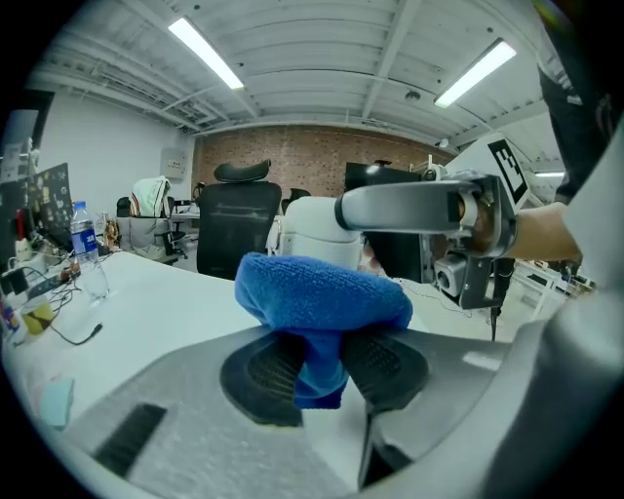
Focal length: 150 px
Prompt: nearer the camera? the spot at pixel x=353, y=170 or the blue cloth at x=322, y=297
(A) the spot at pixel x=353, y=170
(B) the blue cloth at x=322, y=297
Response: (B) the blue cloth at x=322, y=297

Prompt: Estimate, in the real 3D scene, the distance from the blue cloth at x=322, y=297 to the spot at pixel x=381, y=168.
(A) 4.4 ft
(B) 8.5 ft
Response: (B) 8.5 ft

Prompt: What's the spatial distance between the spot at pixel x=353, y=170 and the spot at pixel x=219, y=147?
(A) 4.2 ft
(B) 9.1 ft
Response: (B) 9.1 ft

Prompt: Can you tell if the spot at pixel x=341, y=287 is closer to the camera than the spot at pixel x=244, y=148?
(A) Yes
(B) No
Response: (A) Yes

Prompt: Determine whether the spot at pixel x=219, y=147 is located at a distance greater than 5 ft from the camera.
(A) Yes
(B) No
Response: (A) Yes

